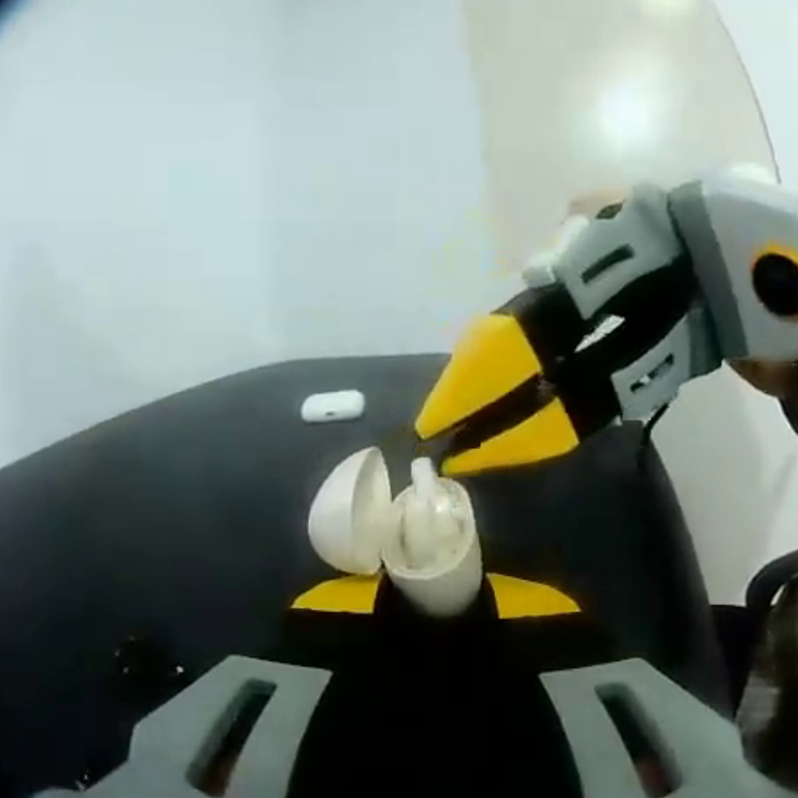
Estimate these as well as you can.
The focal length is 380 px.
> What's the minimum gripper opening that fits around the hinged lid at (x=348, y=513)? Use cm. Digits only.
2.2
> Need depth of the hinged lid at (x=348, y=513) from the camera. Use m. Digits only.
0.096
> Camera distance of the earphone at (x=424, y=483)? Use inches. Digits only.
4.3
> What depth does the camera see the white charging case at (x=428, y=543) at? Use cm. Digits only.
9.8
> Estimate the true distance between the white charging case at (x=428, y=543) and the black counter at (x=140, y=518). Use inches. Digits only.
7.7
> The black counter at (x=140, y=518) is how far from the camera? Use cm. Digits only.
16.9
